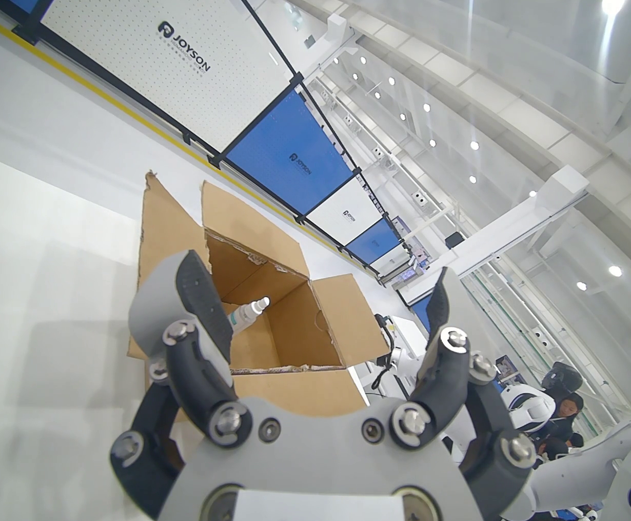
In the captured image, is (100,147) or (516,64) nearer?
(100,147)

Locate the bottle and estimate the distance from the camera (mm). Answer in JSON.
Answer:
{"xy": [247, 313], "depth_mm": 440}

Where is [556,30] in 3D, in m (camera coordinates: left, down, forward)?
(-3.812, -3.668, 3.169)

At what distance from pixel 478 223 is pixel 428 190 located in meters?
1.60

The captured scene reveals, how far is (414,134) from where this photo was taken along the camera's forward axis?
7.09m

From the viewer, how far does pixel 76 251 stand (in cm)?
36.5

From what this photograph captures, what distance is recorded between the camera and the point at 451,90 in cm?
561.6

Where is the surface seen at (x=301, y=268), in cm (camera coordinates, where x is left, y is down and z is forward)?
(3.4, 2.0, 61.2)

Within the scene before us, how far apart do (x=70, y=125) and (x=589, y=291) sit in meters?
9.37

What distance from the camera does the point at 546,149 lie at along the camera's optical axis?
4.43 m

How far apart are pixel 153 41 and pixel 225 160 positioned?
3.460 ft

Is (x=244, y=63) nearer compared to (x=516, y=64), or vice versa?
(x=244, y=63)

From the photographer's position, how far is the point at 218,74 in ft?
6.09

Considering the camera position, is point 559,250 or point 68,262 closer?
point 68,262

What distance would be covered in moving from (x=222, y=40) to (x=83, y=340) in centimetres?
222.7

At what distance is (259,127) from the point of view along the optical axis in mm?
2346

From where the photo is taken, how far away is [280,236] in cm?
60.3

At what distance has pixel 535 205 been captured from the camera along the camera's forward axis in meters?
5.26

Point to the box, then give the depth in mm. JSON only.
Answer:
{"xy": [295, 334], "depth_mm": 582}
